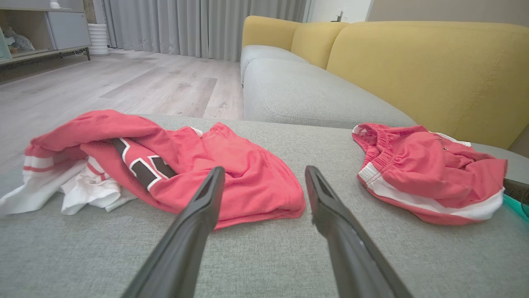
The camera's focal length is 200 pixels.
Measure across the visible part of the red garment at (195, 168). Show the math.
True span: about 22.3 cm
Edges: (59, 127), (304, 201)
Span in the image = sqrt((304 - 59)^2 + (201 - 127)^2) = 256 px
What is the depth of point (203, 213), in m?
0.075
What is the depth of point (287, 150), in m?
0.300
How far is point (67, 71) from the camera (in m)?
1.749
